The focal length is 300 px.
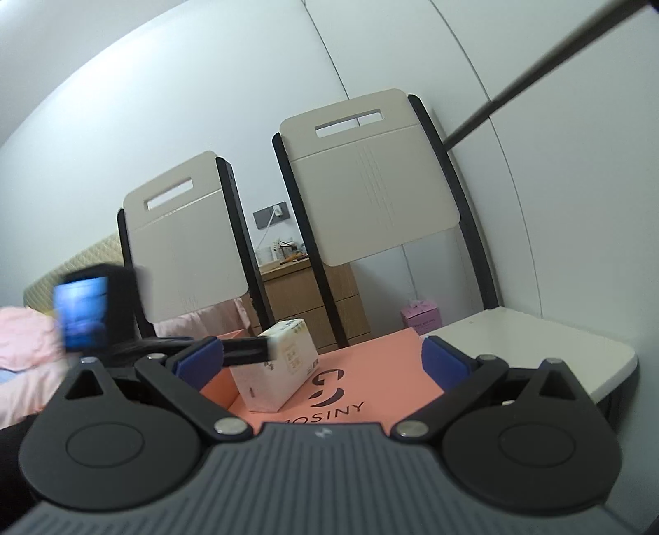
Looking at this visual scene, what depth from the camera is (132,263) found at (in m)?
0.658

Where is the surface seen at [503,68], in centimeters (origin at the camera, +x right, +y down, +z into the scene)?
(25.5, -27.7, 30.9)

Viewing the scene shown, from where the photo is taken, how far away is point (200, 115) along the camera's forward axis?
1.456 m

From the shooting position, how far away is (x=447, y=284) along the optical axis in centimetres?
94.4

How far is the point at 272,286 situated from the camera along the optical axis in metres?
1.046

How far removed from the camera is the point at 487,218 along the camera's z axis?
1.732ft

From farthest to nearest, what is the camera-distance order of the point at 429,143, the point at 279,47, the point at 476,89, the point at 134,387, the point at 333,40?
the point at 279,47 > the point at 333,40 > the point at 429,143 > the point at 476,89 > the point at 134,387

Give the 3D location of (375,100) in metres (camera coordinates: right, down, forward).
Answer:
(0.118, -0.364, 0.601)

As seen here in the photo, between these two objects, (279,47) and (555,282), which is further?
(279,47)

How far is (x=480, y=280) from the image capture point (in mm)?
573

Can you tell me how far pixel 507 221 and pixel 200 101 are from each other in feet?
5.374

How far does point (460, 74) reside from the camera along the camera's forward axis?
0.421m

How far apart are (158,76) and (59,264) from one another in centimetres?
139.8

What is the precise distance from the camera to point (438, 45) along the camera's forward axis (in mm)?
436

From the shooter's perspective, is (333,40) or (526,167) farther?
(333,40)

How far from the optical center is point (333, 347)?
1.072 meters

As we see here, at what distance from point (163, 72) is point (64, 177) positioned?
99.0cm

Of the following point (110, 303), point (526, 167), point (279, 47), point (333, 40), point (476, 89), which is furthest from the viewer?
point (279, 47)

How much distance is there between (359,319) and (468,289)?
41.3cm

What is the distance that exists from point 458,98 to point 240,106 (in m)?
1.305

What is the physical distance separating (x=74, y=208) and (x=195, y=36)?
4.449ft

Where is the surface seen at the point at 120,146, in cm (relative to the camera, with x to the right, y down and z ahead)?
(-122.3, -73.0, 148.4)

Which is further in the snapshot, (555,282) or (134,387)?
(555,282)
